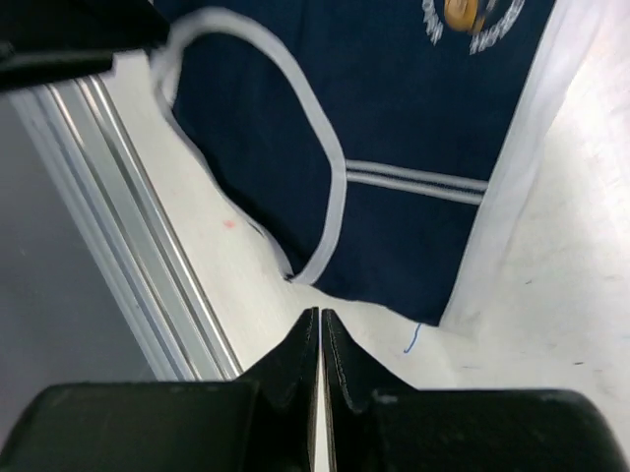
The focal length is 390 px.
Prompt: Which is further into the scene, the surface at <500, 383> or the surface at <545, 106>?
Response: surface at <500, 383>

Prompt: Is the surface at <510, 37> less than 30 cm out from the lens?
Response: yes

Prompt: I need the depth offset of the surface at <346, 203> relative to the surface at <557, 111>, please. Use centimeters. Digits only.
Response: 5.2

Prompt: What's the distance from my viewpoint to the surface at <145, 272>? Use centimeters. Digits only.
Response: 29.5

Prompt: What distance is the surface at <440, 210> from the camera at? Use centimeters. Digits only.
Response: 19.3

